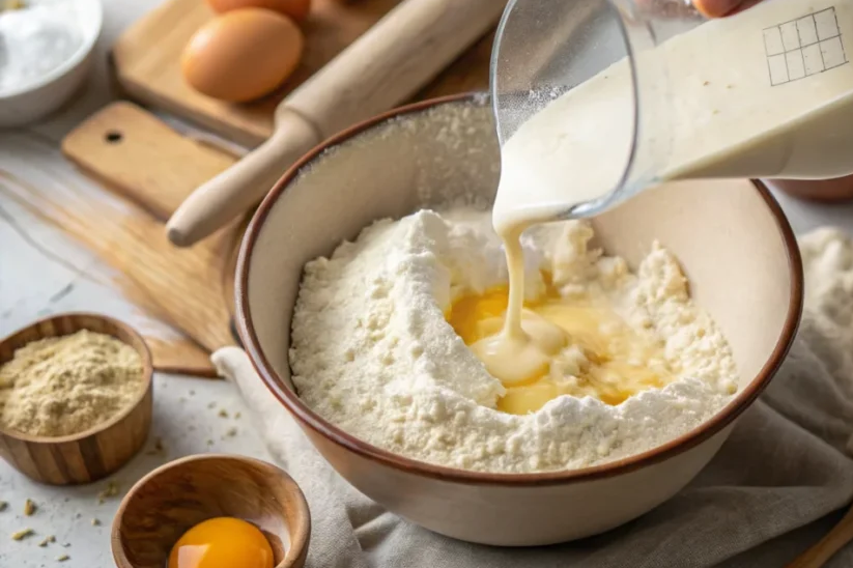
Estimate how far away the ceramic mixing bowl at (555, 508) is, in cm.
55.7
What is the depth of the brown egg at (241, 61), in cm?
69.6
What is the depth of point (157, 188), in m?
0.67
